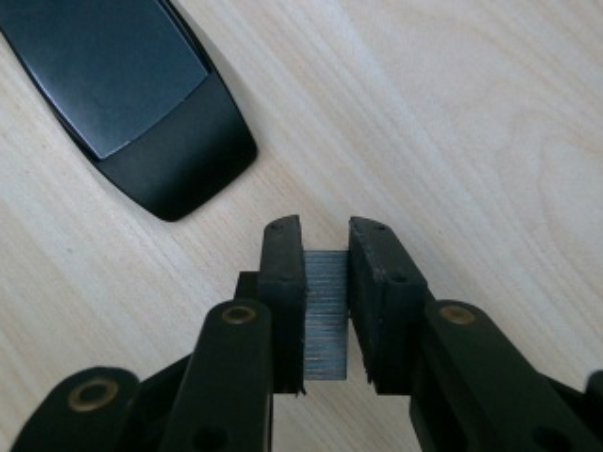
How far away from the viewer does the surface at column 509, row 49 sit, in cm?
13.6

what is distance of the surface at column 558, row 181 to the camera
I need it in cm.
13.4

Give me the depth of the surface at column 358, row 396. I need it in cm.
13.4

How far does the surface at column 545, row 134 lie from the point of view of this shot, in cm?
13.5

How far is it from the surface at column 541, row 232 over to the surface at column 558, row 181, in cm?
1.7

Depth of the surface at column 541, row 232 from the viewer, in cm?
13.4

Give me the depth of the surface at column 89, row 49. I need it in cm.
12.2

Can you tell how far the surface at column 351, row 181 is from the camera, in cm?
13.5

